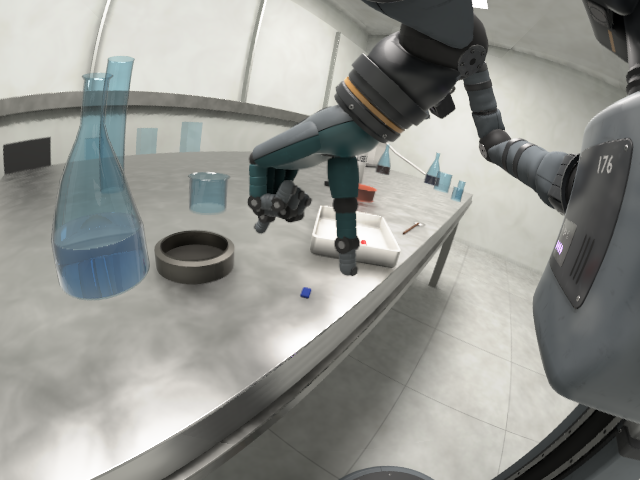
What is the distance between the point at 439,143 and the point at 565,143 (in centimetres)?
189.1

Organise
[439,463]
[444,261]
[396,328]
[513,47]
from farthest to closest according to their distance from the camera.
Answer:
[513,47], [444,261], [396,328], [439,463]

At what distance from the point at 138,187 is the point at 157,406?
624mm

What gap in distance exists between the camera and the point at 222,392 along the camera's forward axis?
15.5cm

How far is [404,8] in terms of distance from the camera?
9.2 centimetres

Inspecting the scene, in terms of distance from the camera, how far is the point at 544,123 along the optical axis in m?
2.454

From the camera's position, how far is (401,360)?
131.7 cm

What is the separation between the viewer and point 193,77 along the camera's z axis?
1.739 meters

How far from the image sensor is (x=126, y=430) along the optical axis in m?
0.103

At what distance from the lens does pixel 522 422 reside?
873 mm

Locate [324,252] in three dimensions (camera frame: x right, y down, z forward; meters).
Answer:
(0.006, 0.018, 0.379)

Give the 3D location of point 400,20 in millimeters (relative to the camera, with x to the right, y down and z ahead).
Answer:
(42, -115, 103)

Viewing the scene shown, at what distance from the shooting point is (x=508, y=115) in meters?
2.740

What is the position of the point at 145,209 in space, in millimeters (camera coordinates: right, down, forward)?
(-337, -59, 441)

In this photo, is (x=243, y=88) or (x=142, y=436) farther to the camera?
(x=243, y=88)

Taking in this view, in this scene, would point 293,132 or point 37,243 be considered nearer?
point 293,132

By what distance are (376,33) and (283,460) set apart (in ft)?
16.648

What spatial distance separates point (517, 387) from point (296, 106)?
10.740 ft

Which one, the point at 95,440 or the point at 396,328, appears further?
the point at 396,328

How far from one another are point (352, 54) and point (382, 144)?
2080 millimetres

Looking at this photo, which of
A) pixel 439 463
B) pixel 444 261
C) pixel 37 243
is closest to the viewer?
pixel 37 243

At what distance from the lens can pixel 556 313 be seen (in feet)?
0.491

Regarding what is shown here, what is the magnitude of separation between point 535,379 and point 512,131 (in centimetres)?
310.6
